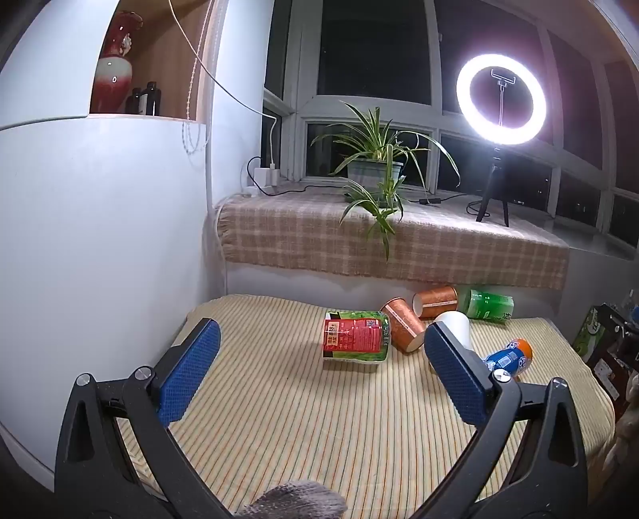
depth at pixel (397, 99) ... 100.4 centimetres
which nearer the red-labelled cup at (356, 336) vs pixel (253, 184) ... the red-labelled cup at (356, 336)
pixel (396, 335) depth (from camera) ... 38.1 centimetres
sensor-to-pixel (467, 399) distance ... 6.2 centimetres
